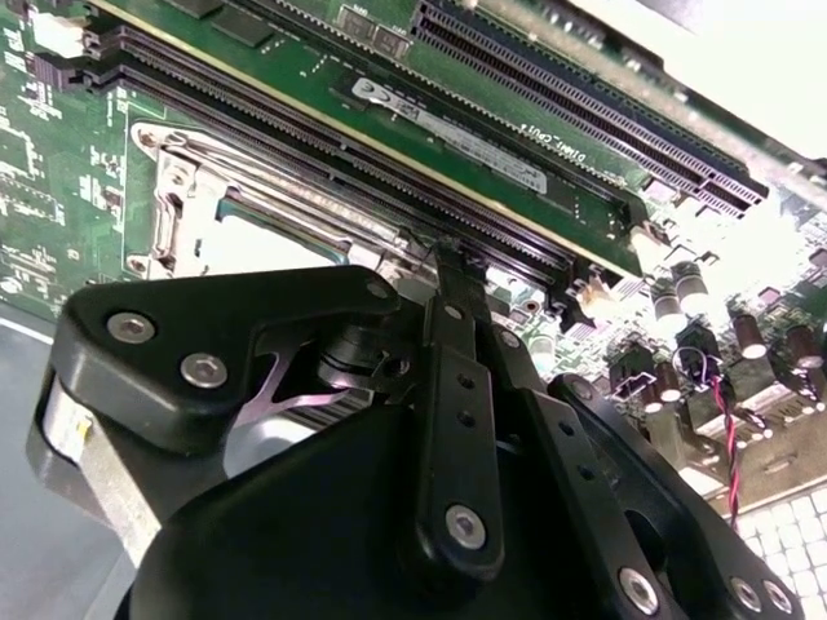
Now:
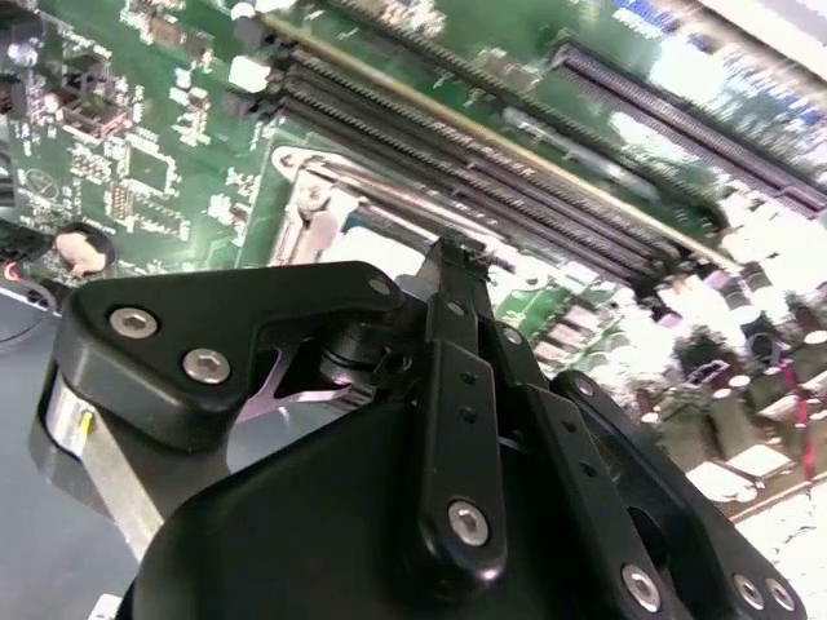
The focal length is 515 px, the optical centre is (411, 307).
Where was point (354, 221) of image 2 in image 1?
[228, 208]
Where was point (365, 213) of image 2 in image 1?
[239, 200]
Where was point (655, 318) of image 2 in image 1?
[563, 327]
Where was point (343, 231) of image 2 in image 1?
[217, 220]
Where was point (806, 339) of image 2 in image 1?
[744, 353]
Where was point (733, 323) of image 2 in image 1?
[664, 332]
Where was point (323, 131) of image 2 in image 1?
[176, 105]
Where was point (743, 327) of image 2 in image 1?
[677, 336]
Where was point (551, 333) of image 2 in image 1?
hidden
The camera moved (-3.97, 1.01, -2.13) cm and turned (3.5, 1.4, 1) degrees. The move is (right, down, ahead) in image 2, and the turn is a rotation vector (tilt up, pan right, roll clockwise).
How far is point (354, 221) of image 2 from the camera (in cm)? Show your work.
Same point in image 1: (228, 208)
Lens distortion: small
Without the rotation = (228, 208) rotated by (-3.5, -1.4, -1) degrees = (214, 243)
Parallax in x = 214 - 354 = -140 px
Pixels from centre = 214 - 411 = -197 px
Depth = (focal length * move right - pixels from centre * move ahead) / parallax = (515 * (-3.97) - (-197) * (-2.13)) / (-140) = (-2044.55 - 419.61) / (-140) = -2464.16 / (-140) = 17.6 cm
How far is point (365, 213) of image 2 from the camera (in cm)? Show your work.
Same point in image 1: (239, 200)
Lens distortion: small
Without the rotation = (239, 200) rotated by (-3.5, -1.4, -1) degrees = (225, 235)
Parallax in x = 225 - 365 = -140 px
Pixels from centre = 225 - 411 = -186 px
Depth = (focal length * move right - pixels from centre * move ahead) / parallax = (515 * (-3.97) - (-186) * (-2.13)) / (-140) = (-2044.55 - 396.18) / (-140) = -2440.73 / (-140) = 17.4 cm
